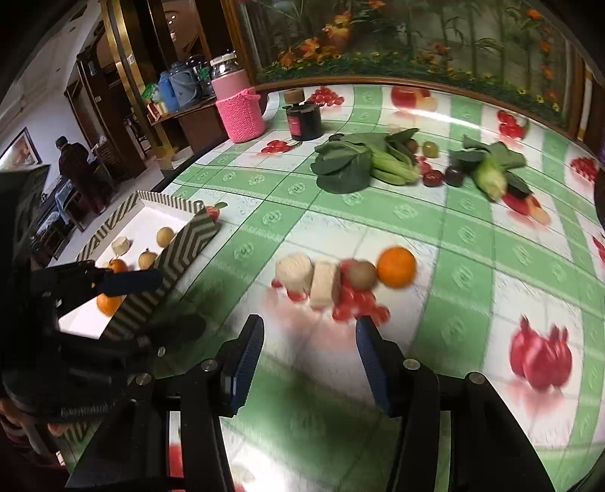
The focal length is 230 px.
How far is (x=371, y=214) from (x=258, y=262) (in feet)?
0.382

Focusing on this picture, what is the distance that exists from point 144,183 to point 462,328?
3.372m

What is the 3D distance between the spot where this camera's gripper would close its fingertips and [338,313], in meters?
0.040

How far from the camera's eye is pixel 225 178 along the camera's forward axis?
31.7cm

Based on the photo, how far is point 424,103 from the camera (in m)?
0.311

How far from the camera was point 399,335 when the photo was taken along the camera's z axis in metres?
0.145

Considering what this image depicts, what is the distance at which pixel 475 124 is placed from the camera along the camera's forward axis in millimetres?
278

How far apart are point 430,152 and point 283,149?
0.226m

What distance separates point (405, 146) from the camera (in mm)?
273

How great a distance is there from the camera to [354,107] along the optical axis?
38.7cm

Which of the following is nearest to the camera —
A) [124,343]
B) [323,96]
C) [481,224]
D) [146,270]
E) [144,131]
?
[124,343]

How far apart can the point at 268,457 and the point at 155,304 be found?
0.169m

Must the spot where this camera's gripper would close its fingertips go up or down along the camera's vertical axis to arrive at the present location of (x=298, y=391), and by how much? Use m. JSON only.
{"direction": "down", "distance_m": 0.048}

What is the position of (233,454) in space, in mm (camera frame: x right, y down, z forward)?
(-50, 128, 108)

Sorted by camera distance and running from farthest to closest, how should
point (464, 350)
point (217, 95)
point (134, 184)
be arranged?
point (134, 184), point (217, 95), point (464, 350)

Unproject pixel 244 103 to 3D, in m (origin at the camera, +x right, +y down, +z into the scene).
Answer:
(-0.117, -0.284, 0.339)

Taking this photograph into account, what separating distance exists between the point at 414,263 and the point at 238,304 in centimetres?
14.0

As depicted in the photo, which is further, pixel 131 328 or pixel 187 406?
pixel 131 328

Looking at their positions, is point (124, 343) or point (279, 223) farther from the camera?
point (279, 223)

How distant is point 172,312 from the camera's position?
0.187m

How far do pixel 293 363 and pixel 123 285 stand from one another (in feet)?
0.461

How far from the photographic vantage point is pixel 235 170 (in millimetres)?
328

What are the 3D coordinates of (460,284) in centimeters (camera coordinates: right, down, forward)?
(12.1, 1.9, 15.7)

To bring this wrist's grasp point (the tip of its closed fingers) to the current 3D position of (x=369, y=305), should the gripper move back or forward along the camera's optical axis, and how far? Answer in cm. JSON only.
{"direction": "forward", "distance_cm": 3.3}

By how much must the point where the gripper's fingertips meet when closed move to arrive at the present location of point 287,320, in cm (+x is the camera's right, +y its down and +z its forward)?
(-1.6, 0.8, 3.7)

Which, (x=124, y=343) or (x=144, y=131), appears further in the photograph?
(x=144, y=131)

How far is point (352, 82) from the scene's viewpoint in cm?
86.7
